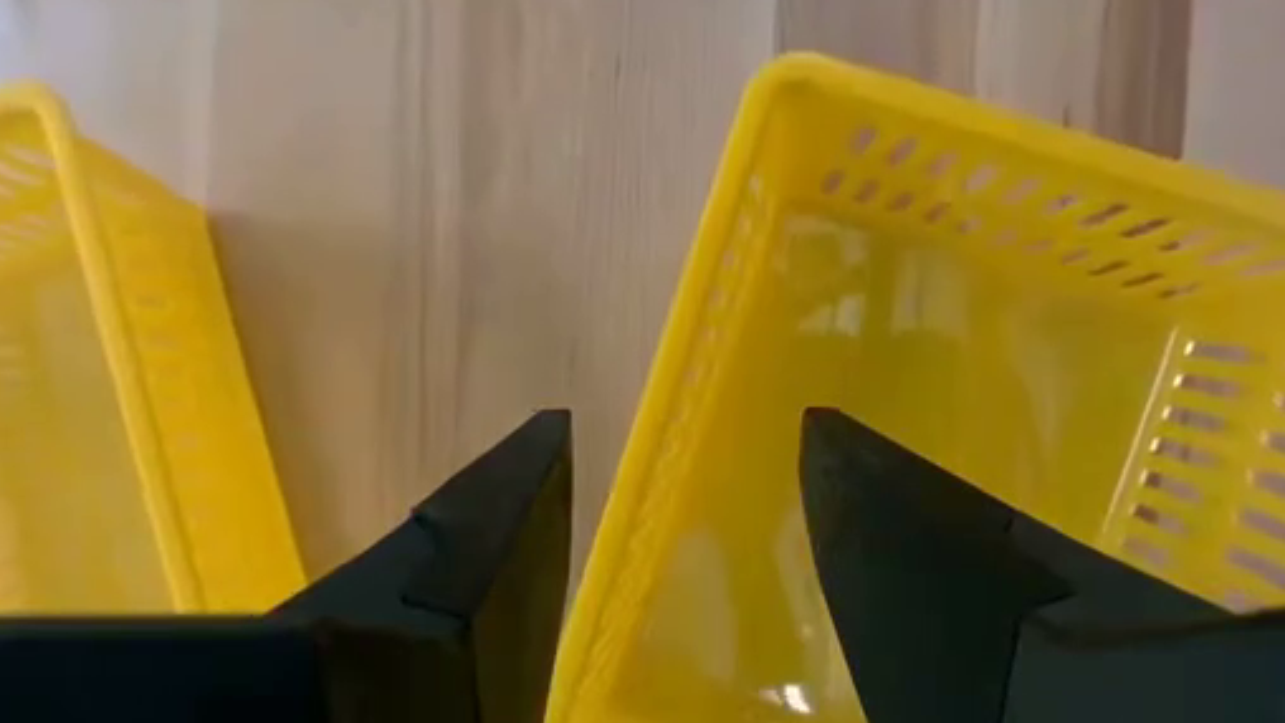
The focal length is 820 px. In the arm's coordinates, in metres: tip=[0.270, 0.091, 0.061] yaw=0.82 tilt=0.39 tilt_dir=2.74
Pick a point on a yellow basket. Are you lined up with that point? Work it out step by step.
Yellow basket: at (41, 473)
Spot straight below the gripper: (716, 398)
Gap right in the picture ≈ -0.166 m
Gap up in the picture ≈ -0.021 m
Picture right, in the arm's axes = (cos(yaw), sin(yaw)) = (cos(0.82), sin(0.82)) = (0.682, 0.731)
Picture up, in the arm's axes = (-sin(yaw), cos(yaw)) = (-0.731, 0.682)
Move = gap right × picture right + gap up × picture up = -0.166 × (0.682, 0.731) + (-0.021) × (-0.731, 0.682) = (-0.098, -0.136) m
Target = tip + move = (0.270, 0.091) + (-0.098, -0.136) = (0.172, -0.045) m
Distance to move = √((-0.098)² + (-0.136)²) = 0.168 m
Lined up (within 0.02 m)? 0.168 ≥ 0.02, so no
